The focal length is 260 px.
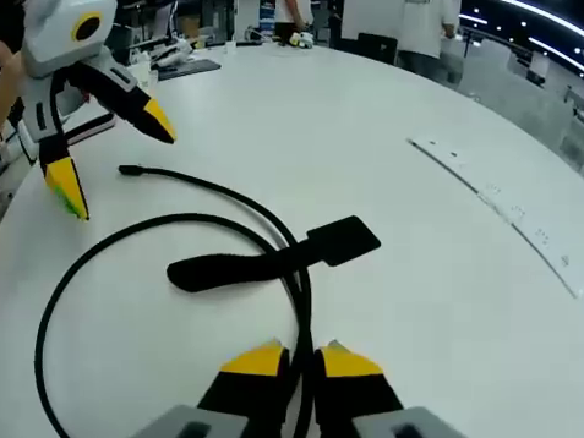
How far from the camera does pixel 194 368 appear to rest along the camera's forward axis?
10.9 centimetres

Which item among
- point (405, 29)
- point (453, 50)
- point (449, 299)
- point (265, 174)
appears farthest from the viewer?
point (405, 29)

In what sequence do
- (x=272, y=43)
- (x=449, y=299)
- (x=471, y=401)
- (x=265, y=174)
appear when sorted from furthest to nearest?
(x=272, y=43) → (x=265, y=174) → (x=449, y=299) → (x=471, y=401)

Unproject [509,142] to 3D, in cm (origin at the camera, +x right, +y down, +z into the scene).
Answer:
(45.3, -16.2, 37.7)

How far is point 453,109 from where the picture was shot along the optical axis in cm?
47.4

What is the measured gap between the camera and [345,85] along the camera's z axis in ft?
1.657

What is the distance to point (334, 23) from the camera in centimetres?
259.4

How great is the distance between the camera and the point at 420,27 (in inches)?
68.96

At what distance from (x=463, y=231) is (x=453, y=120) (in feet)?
1.129

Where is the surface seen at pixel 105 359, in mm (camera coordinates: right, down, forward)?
(-107, 80, 103)

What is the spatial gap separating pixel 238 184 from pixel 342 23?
10.837ft

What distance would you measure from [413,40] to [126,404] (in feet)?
9.471

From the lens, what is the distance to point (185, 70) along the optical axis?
627mm

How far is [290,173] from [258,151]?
54 mm

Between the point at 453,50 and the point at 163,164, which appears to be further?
the point at 453,50

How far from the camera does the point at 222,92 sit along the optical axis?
0.442 m

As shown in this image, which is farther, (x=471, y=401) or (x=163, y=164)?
(x=163, y=164)

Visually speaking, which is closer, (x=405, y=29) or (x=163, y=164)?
(x=163, y=164)

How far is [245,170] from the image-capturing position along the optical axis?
237 millimetres

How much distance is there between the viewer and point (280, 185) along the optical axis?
221mm

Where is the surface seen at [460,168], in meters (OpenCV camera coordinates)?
(0.206, -0.063, 0.263)

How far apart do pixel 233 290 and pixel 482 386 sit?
0.162 meters
